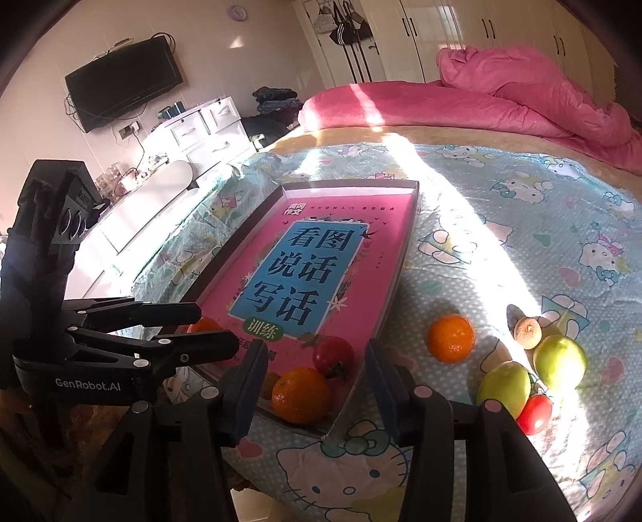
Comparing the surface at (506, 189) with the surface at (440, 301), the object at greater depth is the surface at (506, 189).
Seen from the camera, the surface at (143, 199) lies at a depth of 93 centimetres.
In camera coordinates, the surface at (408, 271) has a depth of 24 centimetres.
